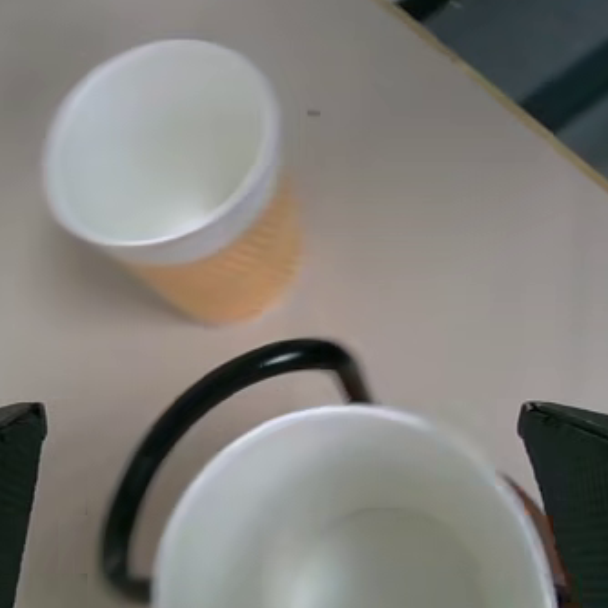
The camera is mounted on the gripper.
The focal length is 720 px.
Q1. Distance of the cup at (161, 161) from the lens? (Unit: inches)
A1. 9.1

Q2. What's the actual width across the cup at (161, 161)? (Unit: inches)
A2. 2.8

